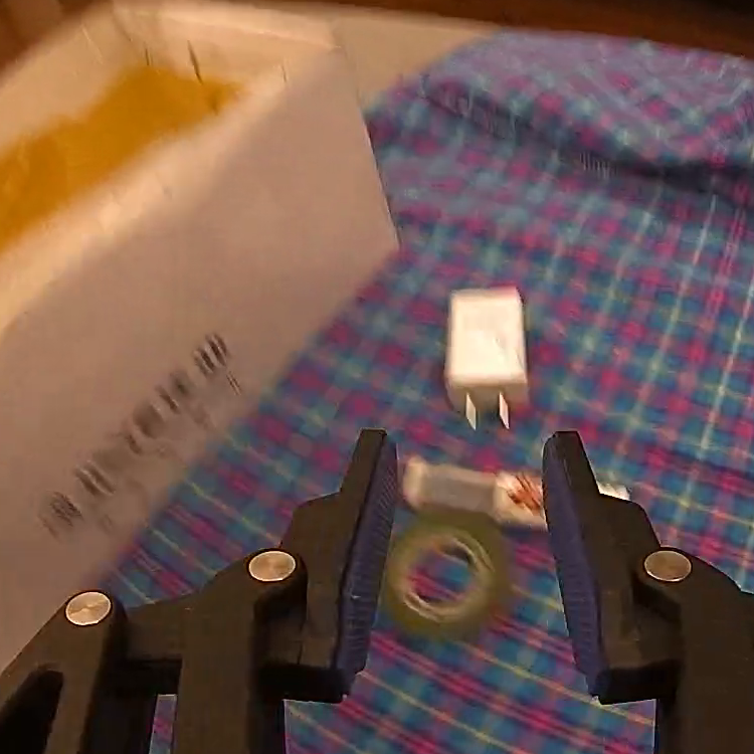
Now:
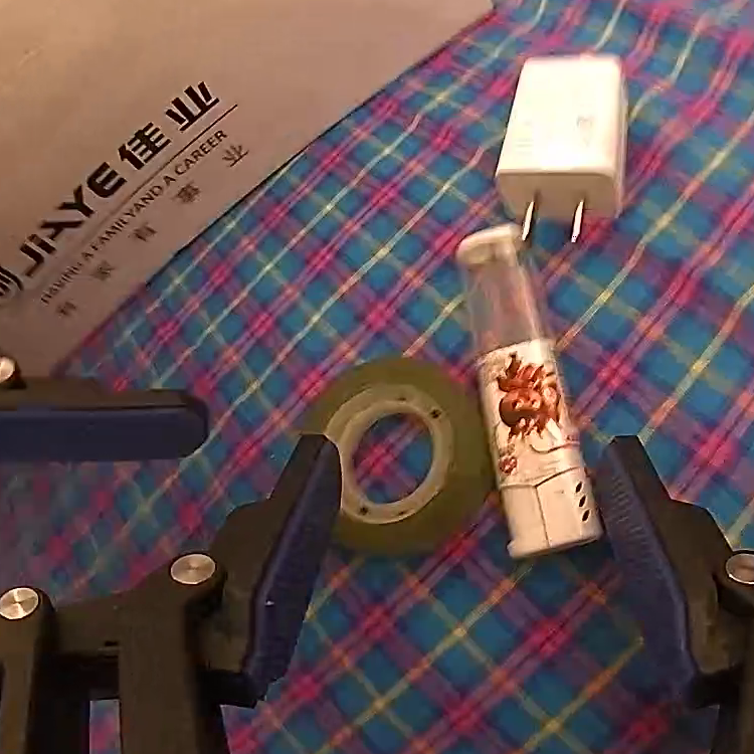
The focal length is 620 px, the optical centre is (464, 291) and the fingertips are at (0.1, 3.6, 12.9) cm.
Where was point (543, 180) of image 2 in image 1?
[480, 386]
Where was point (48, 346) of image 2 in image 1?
[95, 562]
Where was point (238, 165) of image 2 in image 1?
[236, 392]
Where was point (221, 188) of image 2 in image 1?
[224, 411]
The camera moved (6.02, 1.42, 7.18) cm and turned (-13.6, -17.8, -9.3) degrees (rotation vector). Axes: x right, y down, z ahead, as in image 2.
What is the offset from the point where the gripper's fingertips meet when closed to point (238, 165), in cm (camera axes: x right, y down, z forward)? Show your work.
Match in image 1: (236, 392)
Lens distortion: significant, but it mostly cancels in the depth
Without the rotation = (236, 392) rotated by (13.6, 17.8, 9.3) degrees = (438, 221)
Parallax in x = 438 - 238 = 200 px
Pixels from centre = 438 - 464 = -26 px
Depth = (focal length · move right - pixels from centre · move ahead) / parallax = (620 · 6.02 - (-26) · 7.18) / 200 = (3732.4 - (-186.68)) / 200 = 3919.08 / 200 = 19.6 cm
Right of the camera ≈ -7.6 cm
Down from the camera ≈ -4.3 cm
From the fingertips = (right, down, depth) - fingertips = (-7.6, -4.3, 19.6) - (0.1, 3.6, 12.9) = (-7.7, -7.9, 6.7) cm
Between the fingers? no
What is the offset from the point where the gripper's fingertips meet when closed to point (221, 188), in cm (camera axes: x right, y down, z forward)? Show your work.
Match in image 1: (224, 411)
Lens distortion: significant, but it mostly cancels in the depth
Without the rotation = (224, 411) rotated by (13.6, 17.8, 9.3) degrees = (426, 237)
Parallax in x = 426 - 221 = 205 px
Pixels from centre = 426 - 464 = -38 px
Depth = (focal length · move right - pixels from centre · move ahead) / parallax = (620 · 6.02 - (-38) · 7.18) / 205 = (3732.4 - (-272.84)) / 205 = 4005.24 / 205 = 19.5 cm
Right of the camera ≈ -8.1 cm
Down from the camera ≈ -3.5 cm
From the fingertips = (right, down, depth) - fingertips = (-8.1, -3.5, 19.5) - (0.1, 3.6, 12.9) = (-8.2, -7.1, 6.6) cm
Between the fingers? no
